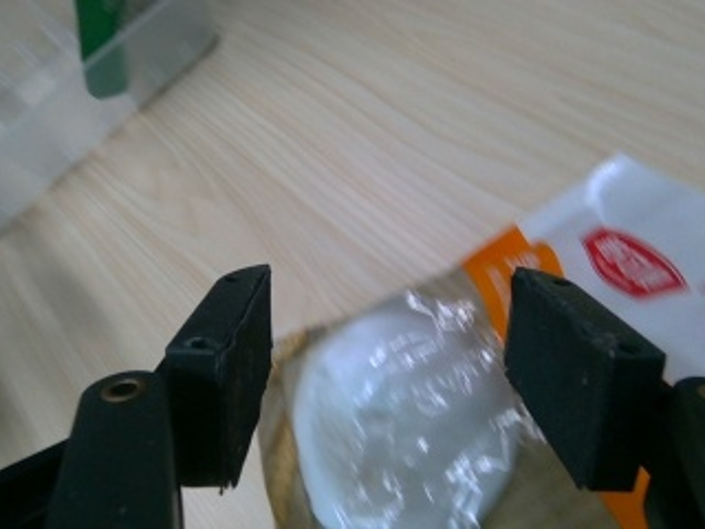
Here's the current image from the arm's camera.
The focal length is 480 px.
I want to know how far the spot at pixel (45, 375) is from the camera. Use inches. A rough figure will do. 10 inches
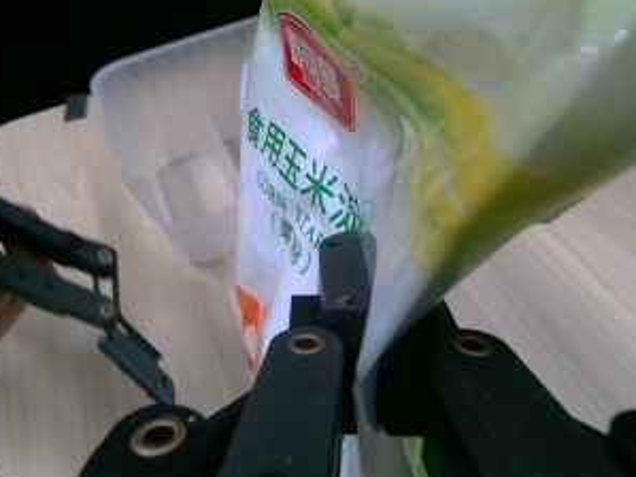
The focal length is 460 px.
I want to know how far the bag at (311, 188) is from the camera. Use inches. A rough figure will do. 5 inches
